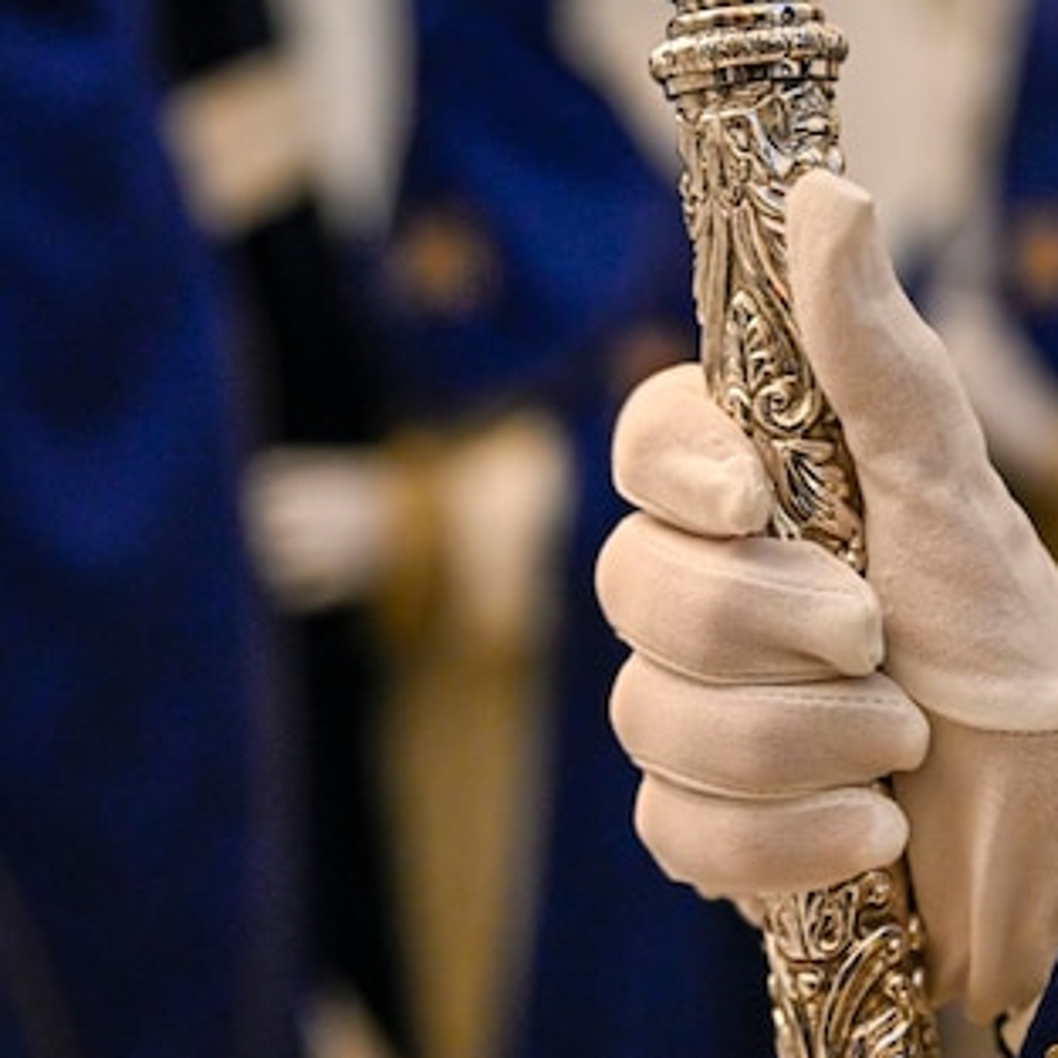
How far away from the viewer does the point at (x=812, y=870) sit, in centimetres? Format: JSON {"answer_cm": 76.2}
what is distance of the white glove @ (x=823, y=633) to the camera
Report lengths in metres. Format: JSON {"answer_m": 0.752}
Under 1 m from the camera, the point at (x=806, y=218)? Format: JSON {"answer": true}
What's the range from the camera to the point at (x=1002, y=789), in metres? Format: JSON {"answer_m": 0.780}
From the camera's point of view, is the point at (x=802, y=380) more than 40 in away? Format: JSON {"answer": false}
